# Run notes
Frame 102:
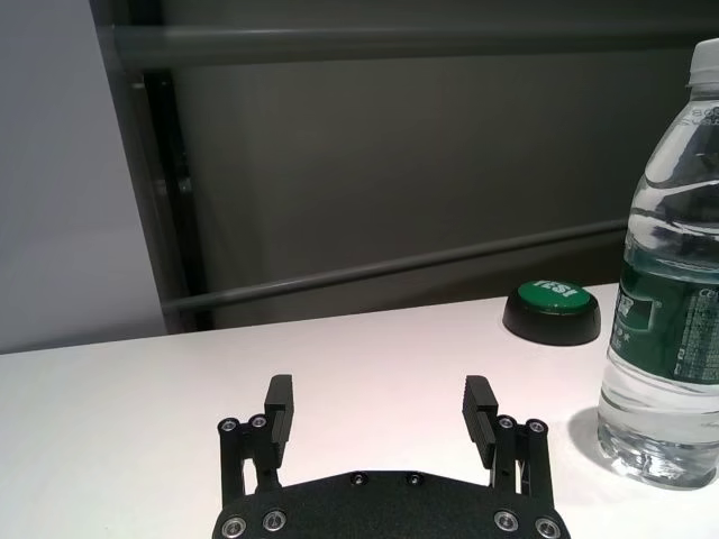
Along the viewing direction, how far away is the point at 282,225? around 862 millimetres
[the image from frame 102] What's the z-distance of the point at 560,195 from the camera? around 997 millimetres
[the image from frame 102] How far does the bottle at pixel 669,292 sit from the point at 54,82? around 490 millimetres
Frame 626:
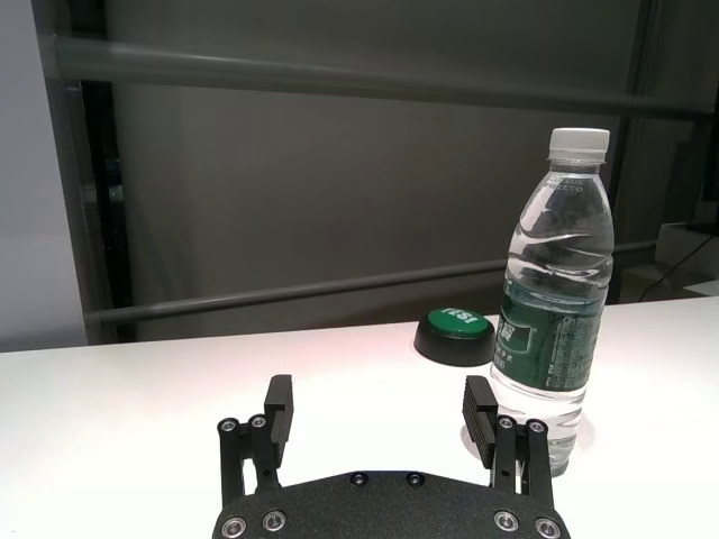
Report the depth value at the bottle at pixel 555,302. around 260 millimetres
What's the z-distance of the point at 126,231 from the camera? around 815 millimetres
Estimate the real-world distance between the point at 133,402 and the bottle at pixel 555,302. around 334 millimetres
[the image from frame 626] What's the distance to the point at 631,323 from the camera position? around 559 millimetres
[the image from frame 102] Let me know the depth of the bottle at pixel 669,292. around 218 millimetres
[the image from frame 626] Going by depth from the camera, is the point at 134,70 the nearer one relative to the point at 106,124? yes
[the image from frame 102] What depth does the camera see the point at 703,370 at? around 215 millimetres
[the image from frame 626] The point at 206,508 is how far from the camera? around 262 millimetres
